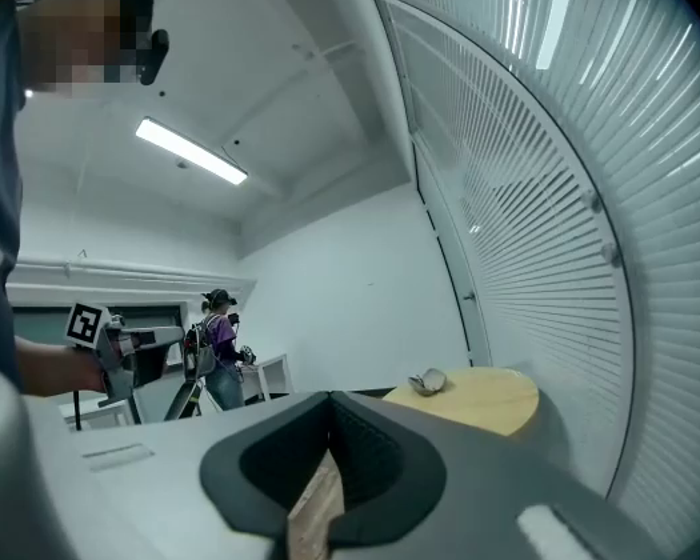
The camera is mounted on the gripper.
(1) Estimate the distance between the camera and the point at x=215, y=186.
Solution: 7.8 feet.
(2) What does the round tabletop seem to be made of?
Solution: Light wood
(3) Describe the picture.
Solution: A wide-angle view past dark gripper jaws shows a white room with a round table, slatted blinds, a person in a purple top in the background and part of another person holding a device with a square marker.
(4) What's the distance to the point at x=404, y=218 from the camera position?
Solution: 7.5 feet.
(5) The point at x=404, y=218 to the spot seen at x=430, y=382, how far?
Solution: 6.4 feet.
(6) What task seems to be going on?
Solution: Handling objects with hand-held grippers
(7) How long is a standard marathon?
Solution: About 42.2 kilometres
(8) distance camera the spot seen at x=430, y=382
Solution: 2.4 feet.
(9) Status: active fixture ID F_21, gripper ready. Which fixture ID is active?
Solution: F_21
